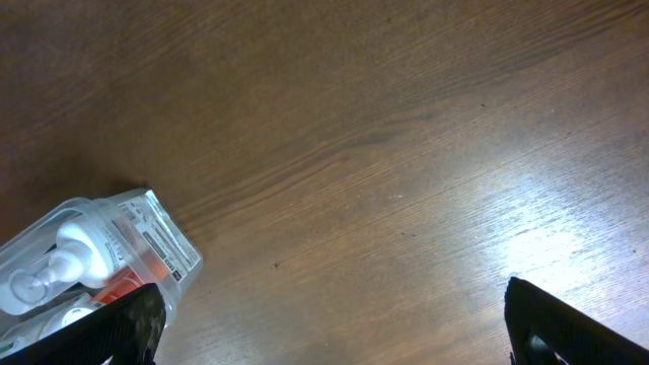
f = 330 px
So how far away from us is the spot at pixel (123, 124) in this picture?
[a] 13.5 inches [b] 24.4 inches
a
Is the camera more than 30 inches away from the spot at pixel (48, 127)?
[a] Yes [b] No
b
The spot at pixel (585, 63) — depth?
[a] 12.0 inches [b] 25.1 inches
a
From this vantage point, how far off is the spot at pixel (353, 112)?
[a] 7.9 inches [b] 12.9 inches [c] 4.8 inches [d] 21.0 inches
b
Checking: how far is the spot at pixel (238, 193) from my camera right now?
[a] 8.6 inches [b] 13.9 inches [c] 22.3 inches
b
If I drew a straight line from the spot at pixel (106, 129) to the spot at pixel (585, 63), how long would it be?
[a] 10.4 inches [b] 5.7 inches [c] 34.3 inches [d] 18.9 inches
d
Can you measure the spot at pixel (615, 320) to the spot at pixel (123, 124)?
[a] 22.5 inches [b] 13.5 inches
a
